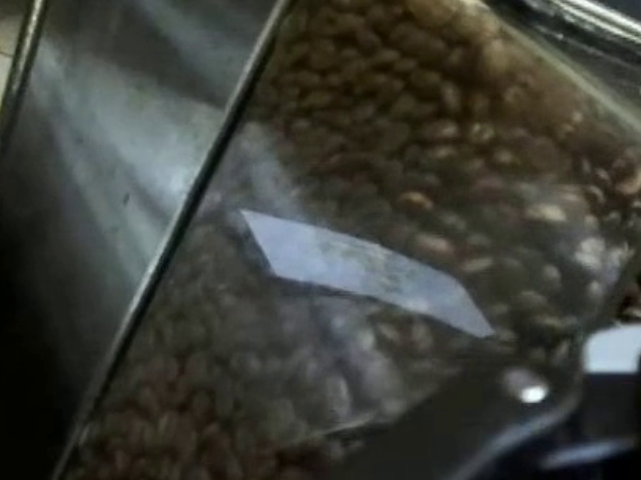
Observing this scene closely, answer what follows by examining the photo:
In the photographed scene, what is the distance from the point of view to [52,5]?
416 mm

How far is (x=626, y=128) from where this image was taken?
0.197 meters

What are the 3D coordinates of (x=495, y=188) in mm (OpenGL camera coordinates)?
(33, 10, -221)

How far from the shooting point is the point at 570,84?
0.212m

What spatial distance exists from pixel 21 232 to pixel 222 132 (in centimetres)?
12.4

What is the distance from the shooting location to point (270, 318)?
0.277 metres

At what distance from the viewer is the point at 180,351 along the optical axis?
0.309 metres

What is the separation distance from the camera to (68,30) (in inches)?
16.23

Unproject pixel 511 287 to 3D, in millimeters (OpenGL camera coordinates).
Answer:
(35, -9, -214)

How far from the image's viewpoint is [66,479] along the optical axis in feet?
1.144

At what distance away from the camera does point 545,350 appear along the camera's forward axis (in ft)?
0.663

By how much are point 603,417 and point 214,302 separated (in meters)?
0.187

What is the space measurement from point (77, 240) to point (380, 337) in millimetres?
156

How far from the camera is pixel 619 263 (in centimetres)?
18.9

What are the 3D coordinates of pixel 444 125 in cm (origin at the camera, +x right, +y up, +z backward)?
(2.5, 2.3, -23.5)

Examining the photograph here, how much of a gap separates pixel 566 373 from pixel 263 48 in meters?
0.196

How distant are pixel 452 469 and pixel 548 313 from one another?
0.101 meters

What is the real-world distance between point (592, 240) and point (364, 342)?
2.61 inches
